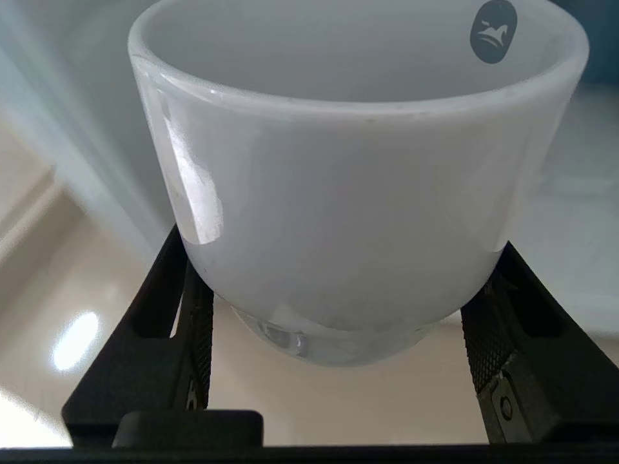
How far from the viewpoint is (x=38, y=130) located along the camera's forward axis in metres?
0.141

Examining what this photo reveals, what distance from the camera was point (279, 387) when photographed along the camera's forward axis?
0.765ft

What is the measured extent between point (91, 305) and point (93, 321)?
1.3 cm

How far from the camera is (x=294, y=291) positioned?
0.237 feet

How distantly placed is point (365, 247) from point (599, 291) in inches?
7.20

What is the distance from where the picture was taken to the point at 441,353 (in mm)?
232

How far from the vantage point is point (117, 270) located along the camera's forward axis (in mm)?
290

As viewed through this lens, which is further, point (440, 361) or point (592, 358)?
point (440, 361)

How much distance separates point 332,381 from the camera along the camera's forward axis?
0.758 ft

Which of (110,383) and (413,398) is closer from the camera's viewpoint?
(110,383)

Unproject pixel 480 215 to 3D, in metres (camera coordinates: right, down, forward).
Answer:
(0.026, -0.003, 0.065)

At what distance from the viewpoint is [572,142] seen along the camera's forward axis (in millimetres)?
237

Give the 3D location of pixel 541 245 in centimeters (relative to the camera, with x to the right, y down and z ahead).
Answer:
(11.5, 0.7, 20.8)

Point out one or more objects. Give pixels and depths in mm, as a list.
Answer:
- cup (354, 193): 56 mm

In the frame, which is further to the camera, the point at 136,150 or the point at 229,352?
the point at 229,352

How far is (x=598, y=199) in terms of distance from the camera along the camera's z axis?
21.7cm

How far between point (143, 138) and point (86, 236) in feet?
0.598

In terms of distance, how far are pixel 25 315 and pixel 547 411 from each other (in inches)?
11.99
